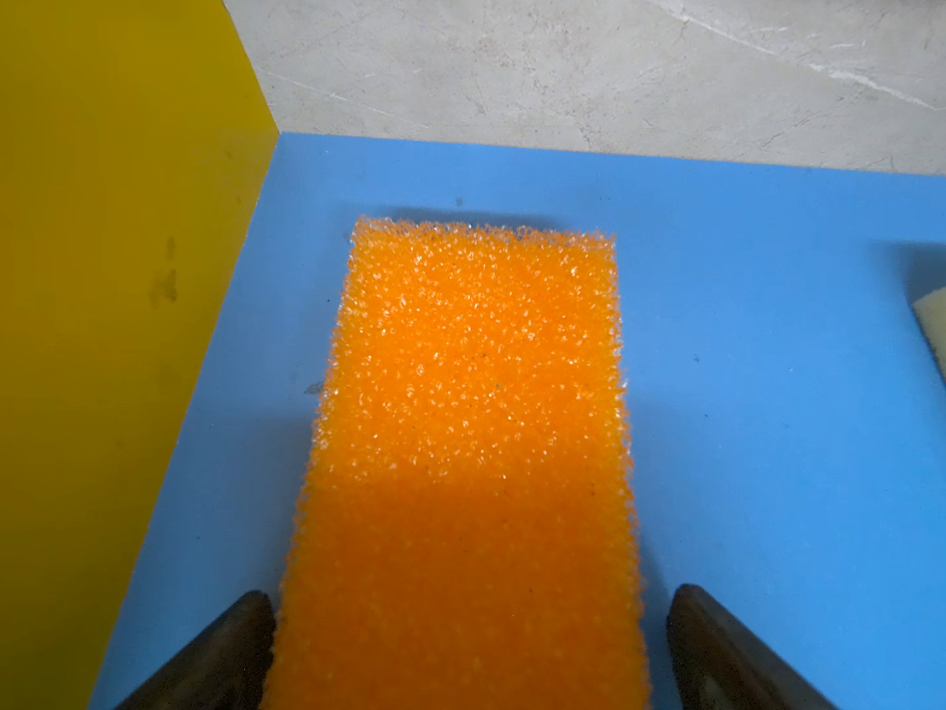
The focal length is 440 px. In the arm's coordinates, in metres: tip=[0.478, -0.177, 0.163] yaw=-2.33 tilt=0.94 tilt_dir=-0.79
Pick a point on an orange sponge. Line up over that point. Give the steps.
Orange sponge: pixel (476, 440)
Going straight down, the gripper lands at: (471, 621)
Error right in the image ≈ 0.001 m
Error up in the image ≈ 0.033 m
Image right, in the arm's axes = (cos(yaw), sin(yaw)) = (cos(-2.33), sin(-2.33)) = (-0.688, -0.725)
Image up, in the arm's axes = (-sin(yaw), cos(yaw)) = (0.725, -0.688)
Move = error right × image right + error up × image up = 0.001 × (-0.688, -0.725) + 0.033 × (0.725, -0.688) = (0.023, -0.023) m
New position = tip + move = (0.478, -0.177) + (0.023, -0.023) = (0.501, -0.200) m
Length of the move = √(0.023² + (-0.023)²) = 0.033 m
Lined up to begin with (within 0.02 m)? 0.033 ≥ 0.02, so no
